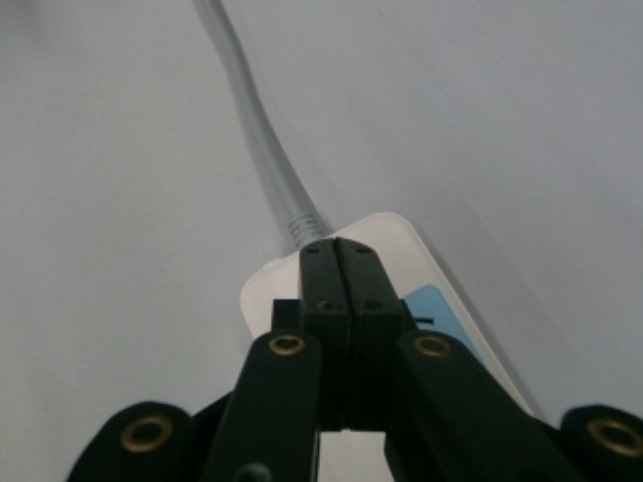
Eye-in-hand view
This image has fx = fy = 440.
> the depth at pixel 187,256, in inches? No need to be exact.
8 inches
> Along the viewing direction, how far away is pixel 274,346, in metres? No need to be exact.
0.07 metres
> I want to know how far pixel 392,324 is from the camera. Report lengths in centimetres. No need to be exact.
8 centimetres
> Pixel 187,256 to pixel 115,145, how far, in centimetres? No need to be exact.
8 centimetres
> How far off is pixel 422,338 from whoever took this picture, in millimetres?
73 millimetres
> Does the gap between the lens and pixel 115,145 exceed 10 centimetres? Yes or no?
yes
